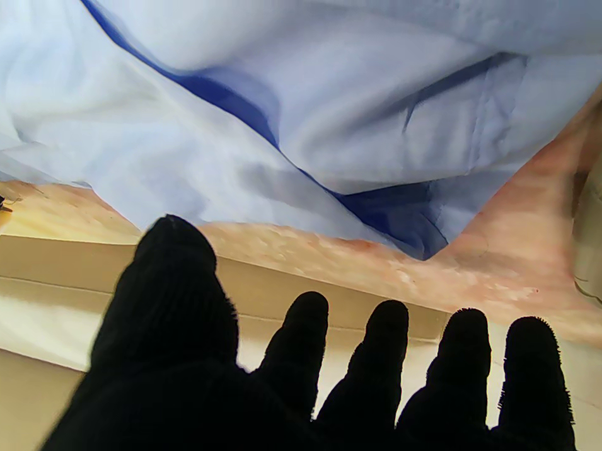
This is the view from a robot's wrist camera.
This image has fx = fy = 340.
1. Which is nearer to the camera, would you say: the point at 87,79 or the point at 421,31? Use a full sentence.
Comparing the point at 87,79 with the point at 421,31, the nearer to the camera is the point at 421,31.
2. For the point at 278,325 and the point at 586,195, which is farther from the camera? Use a full sentence.
Comparing how far the point at 278,325 and the point at 586,195 are from the camera, the farther is the point at 278,325.
3. Could you tell me how far apart the point at 421,31 and the point at 556,97 really are? Use a full sentence.
Taking depth into account, the point at 421,31 and the point at 556,97 are 1.7 inches apart.
4. depth from camera for the point at 576,170
Use a full sentence.
The estimated depth of the point at 576,170 from the camera is 4.7 inches.
